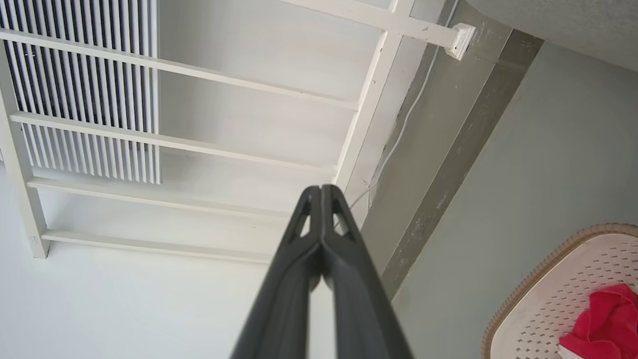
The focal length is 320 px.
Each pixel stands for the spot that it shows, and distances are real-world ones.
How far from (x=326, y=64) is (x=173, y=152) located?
588mm

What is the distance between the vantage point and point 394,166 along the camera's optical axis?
3.192 ft

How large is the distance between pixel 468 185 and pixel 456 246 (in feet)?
0.475

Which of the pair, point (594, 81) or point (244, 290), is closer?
point (594, 81)

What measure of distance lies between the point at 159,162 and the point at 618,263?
1.020m

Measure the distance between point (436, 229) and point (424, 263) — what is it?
0.103m

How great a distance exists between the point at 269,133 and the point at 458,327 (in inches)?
30.26

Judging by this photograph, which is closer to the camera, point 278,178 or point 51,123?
point 51,123

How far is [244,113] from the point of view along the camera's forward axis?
3.392 ft

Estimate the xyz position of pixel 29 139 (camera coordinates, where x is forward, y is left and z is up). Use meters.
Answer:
(0.863, 0.821, 0.112)

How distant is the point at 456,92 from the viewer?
71.5 cm

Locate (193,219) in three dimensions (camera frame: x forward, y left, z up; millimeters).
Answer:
(1063, 417, -136)

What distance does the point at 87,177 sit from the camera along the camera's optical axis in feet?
3.209

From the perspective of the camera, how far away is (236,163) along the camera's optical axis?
112.7cm

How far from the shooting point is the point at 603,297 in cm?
38.5

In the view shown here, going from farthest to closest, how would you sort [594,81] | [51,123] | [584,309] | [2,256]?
[2,256] → [51,123] → [594,81] → [584,309]

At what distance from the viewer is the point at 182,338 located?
99.0 centimetres

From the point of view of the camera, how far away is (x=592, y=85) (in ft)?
1.607

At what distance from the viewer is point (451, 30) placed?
700 mm

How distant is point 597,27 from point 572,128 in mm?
380

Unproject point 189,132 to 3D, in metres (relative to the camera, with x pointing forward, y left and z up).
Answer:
(1.053, 0.430, 0.156)

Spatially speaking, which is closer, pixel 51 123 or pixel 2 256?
pixel 51 123

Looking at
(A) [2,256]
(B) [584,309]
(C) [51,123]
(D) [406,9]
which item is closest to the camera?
(B) [584,309]
